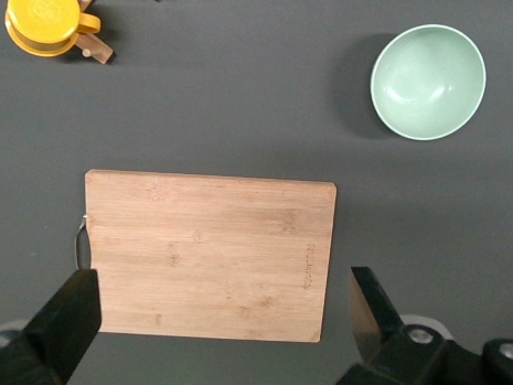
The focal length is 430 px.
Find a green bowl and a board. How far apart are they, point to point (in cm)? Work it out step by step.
Green bowl: at (427, 82), depth ≈ 53.7 cm
Board: at (210, 255), depth ≈ 58.3 cm
Difference in the image plane ≈ 36.1 cm
Depth difference = 58.3 - 53.7 = 4.6 cm
Straight-line distance = sqrt(difference in the image plane^2 + depth difference^2) = sqrt(36.1^2 + 4.6^2) = 36.4 cm
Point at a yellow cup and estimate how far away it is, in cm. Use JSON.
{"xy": [45, 18], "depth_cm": 42.6}
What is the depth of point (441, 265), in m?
0.60
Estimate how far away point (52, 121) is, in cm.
55.6
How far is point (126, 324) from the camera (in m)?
0.61
